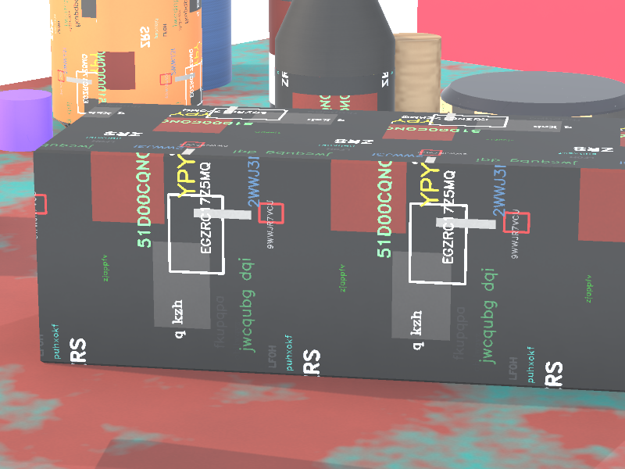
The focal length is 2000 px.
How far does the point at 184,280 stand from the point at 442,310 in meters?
0.077

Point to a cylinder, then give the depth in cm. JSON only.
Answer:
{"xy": [25, 119], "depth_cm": 89.6}

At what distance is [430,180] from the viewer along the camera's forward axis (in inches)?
22.59

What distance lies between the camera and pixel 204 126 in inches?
24.56

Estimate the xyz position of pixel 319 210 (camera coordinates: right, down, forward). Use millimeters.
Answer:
(2, -7, 581)

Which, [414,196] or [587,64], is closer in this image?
[414,196]

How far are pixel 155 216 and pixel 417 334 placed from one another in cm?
8.4

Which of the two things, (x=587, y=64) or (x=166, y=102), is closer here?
(x=166, y=102)

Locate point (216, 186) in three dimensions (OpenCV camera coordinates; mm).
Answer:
(-28, -14, 584)

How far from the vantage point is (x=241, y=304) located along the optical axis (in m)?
0.592

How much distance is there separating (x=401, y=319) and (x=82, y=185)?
4.01 inches

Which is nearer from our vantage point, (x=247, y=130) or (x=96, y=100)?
(x=247, y=130)

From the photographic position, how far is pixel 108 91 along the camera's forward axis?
91.7 cm

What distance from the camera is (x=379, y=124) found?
2.055 feet

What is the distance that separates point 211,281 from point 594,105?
28.7cm

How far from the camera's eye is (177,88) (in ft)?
3.042

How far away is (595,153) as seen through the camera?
58.5 centimetres

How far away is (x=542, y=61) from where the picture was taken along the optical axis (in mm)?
1281
